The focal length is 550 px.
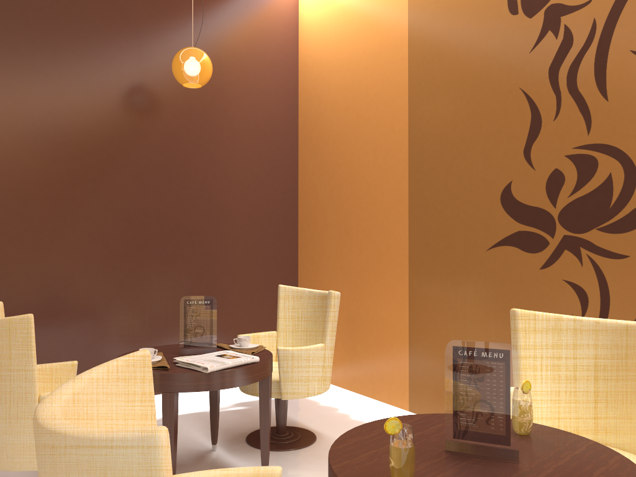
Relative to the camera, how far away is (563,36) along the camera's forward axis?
120 inches

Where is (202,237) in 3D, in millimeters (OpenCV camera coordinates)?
(-990, -8, 4734)

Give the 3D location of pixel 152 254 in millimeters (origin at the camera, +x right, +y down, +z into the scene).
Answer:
(-1342, 128, 4465)

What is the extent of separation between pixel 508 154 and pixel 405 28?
139cm

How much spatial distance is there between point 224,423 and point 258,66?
3122 mm

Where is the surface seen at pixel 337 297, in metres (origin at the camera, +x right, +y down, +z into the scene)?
(0.13, 0.39, 3.60)

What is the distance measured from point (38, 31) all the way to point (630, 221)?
13.1ft

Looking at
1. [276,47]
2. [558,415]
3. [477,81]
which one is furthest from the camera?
[276,47]

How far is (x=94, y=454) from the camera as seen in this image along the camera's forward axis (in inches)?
33.0

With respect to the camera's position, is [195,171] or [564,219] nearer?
[564,219]

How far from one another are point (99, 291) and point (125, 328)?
0.37 metres

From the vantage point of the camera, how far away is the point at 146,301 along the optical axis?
4431mm

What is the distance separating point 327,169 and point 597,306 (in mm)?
2644

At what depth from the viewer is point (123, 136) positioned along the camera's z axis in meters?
4.33

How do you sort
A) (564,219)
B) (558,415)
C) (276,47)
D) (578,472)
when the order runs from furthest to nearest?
(276,47), (564,219), (558,415), (578,472)

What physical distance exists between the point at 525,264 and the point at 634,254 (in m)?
0.62

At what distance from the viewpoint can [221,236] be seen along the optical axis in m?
4.84

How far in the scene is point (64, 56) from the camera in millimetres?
4063

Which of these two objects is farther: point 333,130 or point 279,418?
point 333,130

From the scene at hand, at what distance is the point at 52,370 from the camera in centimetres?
292

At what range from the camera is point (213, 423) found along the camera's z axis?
11.5 ft

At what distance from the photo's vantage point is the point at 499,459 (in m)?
1.58

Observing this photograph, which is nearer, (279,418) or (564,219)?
(564,219)
